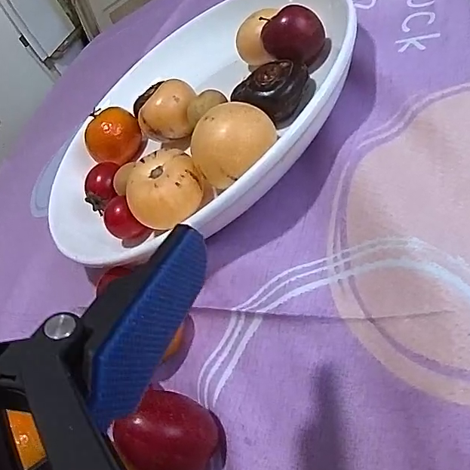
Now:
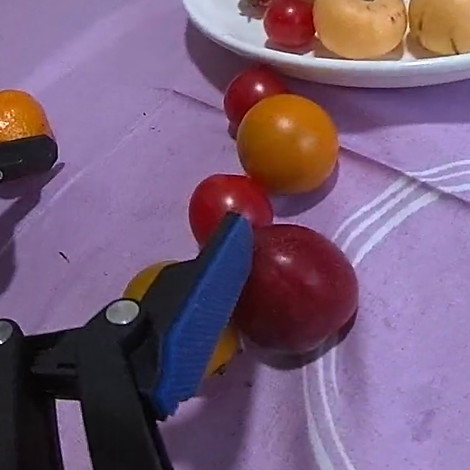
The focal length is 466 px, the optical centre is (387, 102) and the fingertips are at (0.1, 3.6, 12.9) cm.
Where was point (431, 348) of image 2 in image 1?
[286, 451]
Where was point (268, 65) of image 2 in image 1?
[113, 266]
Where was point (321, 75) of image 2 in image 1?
[151, 256]
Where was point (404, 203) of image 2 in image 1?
[241, 334]
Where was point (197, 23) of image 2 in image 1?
[63, 252]
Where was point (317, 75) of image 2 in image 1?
[148, 257]
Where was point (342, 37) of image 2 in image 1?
[153, 217]
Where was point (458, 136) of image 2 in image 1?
[268, 256]
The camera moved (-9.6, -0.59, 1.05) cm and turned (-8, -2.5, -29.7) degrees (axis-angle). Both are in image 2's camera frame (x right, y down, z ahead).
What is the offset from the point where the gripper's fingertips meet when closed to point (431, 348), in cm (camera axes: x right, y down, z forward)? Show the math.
In image 1: (286, 451)
Lens distortion: too large to triangulate
Depth by eye ≈ 13.4 cm
Right of the camera ≈ 1.4 cm
Down from the camera ≈ 7.9 cm
From the fingertips = (right, down, depth) − fingertips = (1.4, 7.9, 13.4) − (0.1, 3.6, 12.9) = (1.3, 4.3, 0.5) cm
Is that point where the fingertips would close? no
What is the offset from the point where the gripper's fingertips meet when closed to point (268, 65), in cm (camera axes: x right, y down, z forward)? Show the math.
In image 1: (113, 266)
Lens distortion: too large to triangulate
Depth by eye ≈ 19.8 cm
Right of the camera = (x − centre x) × depth / focal length = (268 − 387) × 19.8 / 466 = -5.1 cm
Down from the camera = (y − centre y) × depth / focal length = (65 − 102) × 19.8 / 466 = -1.6 cm
From the fingertips = (right, down, depth) − fingertips = (-5.1, -1.6, 19.8) − (0.1, 3.6, 12.9) = (-5.2, -5.2, 6.9) cm
Is that point where the fingertips would close? no
